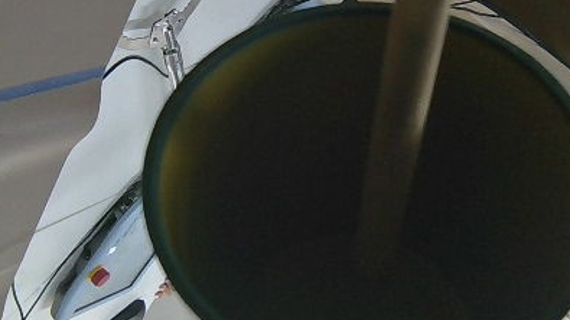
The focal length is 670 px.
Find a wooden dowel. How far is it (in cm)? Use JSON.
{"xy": [416, 36], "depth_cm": 12.3}
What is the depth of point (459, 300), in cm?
17.2
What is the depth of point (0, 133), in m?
0.464
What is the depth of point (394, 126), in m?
0.138
